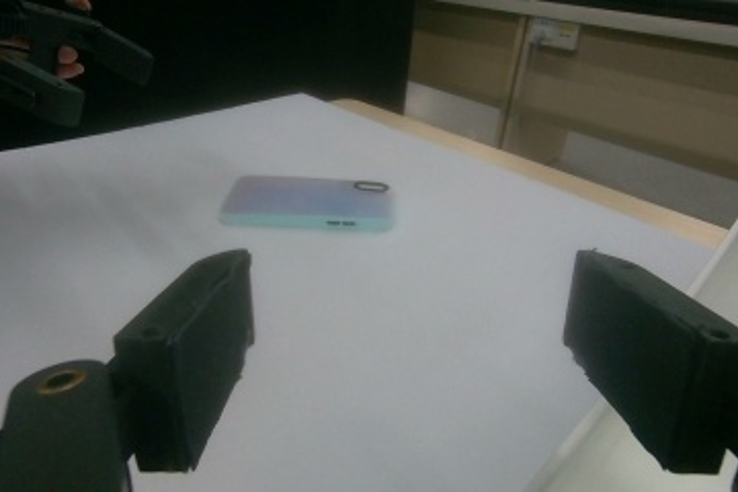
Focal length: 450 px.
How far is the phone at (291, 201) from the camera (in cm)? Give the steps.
True span ≈ 15.0 cm
Opposite edges: (227, 199), (392, 206)
Span in the image = √((392 − 227)² + (206 − 199)²) = 165 px
Depth = focal length × true span ÷ span in the image = 450 × 15.0 ÷ 165 = 40.9 cm
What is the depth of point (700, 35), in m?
1.27
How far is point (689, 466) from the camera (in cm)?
7.1
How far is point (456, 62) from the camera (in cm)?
186.1
